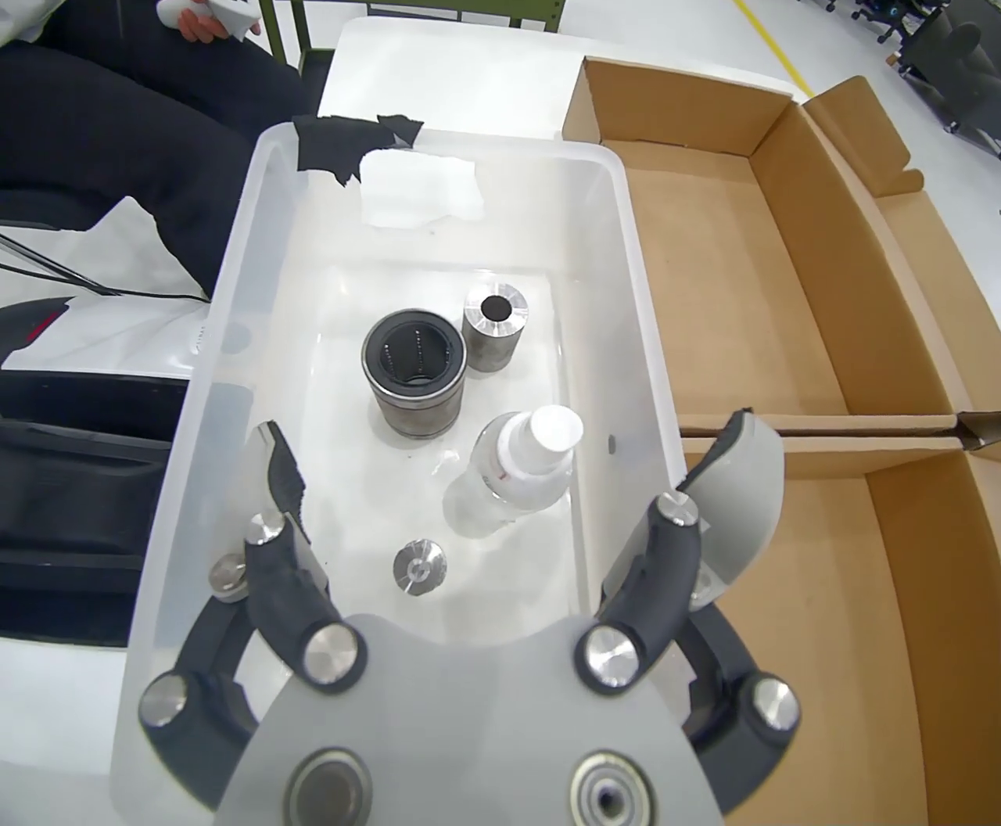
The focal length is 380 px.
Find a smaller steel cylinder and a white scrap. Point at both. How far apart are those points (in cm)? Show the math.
Smaller steel cylinder: pixel (496, 326), depth ≈ 21.4 cm
White scrap: pixel (420, 193), depth ≈ 22.4 cm
Offset across the image ≈ 9.5 cm
Depth offset = 22.4 - 21.4 = 1.0 cm
Distance = sqrt(offset across the image^2 + depth offset^2) = sqrt(9.5^2 + 1.0^2) = 9.6 cm
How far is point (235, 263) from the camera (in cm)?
16.0
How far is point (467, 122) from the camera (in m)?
0.349
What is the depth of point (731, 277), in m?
0.310
